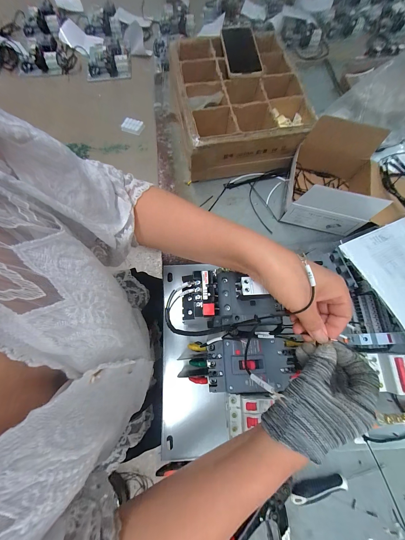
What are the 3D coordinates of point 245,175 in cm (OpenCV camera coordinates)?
(10.6, -23.3, 51.6)

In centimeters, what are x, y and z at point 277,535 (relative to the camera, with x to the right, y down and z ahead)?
(11.2, 39.4, 31.2)

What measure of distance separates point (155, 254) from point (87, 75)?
1.438 meters

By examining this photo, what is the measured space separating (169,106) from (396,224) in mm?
607

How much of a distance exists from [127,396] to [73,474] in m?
0.126

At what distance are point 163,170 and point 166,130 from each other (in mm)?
118

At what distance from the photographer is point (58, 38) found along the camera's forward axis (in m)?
1.570

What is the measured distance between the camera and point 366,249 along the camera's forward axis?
0.358 m

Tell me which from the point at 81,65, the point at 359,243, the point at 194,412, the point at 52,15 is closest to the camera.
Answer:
the point at 359,243

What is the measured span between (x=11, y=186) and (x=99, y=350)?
0.508 ft

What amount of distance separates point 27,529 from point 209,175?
1.824 feet

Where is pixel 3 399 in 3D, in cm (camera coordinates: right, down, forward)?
(-14.9, 9.7, 15.8)

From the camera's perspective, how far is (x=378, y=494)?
0.331 m

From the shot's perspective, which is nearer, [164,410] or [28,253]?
[28,253]

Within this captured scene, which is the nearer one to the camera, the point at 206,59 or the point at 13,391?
the point at 13,391

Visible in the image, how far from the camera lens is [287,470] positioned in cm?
19.4

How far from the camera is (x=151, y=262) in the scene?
113.6 centimetres

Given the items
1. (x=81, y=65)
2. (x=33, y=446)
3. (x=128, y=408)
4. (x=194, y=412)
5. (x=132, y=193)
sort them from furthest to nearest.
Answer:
1. (x=81, y=65)
2. (x=194, y=412)
3. (x=128, y=408)
4. (x=132, y=193)
5. (x=33, y=446)

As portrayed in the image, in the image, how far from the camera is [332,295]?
225 millimetres

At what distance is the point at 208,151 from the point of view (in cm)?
43.4

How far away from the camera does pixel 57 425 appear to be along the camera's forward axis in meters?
0.160

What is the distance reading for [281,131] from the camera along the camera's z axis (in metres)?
0.438

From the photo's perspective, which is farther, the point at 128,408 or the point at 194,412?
the point at 194,412
